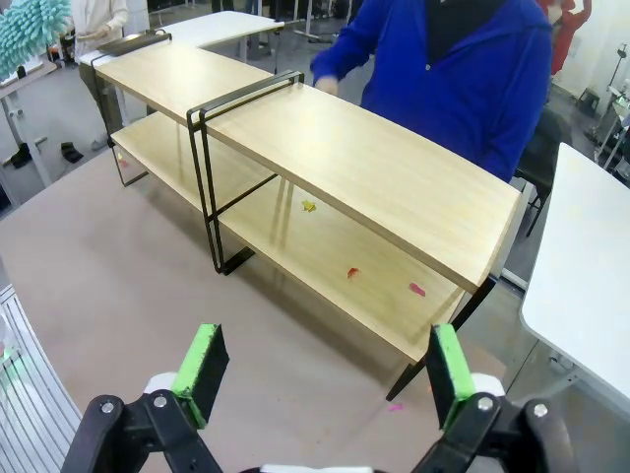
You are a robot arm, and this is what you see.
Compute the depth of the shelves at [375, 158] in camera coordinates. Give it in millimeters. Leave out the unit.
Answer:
424
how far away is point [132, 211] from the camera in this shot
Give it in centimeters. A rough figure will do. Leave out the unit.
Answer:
79
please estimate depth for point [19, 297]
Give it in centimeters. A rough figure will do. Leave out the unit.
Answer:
59
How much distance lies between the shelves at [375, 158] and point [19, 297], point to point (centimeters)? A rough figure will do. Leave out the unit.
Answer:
79
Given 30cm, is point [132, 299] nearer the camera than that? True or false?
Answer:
False.
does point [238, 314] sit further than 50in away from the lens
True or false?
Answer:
False.
